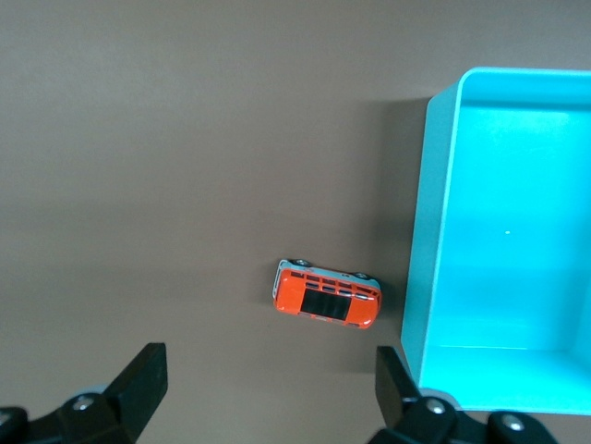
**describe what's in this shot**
A small orange and pale blue toy bus lies on a plain grey-brown surface next to an open bright blue plastic bin, with two black gripper fingers at the bottom edge.

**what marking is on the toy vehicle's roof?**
There's a dark rectangular panel on its roof.

**Gripper needs to go left or right to reach the large cyan plastic box at pixel (421,277)? Format: JSON**
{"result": "right"}

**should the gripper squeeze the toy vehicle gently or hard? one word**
Gently

**Measure the gap from the fingertips to the small orange toy bus at pixel (328,296). Give it in centimeters. Format: JSON**
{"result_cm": 22.0}

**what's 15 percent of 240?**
15 percent of 240 is 36.

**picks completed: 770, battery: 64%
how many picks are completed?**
770 picks are completed.

